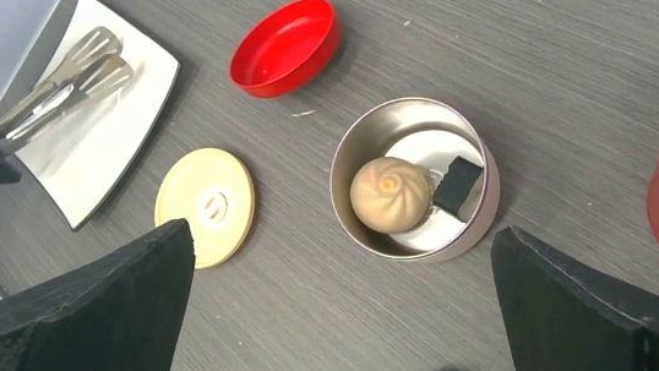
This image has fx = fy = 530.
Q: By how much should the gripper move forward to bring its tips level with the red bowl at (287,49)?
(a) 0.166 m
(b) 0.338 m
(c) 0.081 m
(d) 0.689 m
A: b
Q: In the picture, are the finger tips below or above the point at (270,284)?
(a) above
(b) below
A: a
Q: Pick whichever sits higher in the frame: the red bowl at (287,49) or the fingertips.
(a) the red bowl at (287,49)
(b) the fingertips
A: a
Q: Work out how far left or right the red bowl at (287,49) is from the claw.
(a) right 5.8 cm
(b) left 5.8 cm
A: b
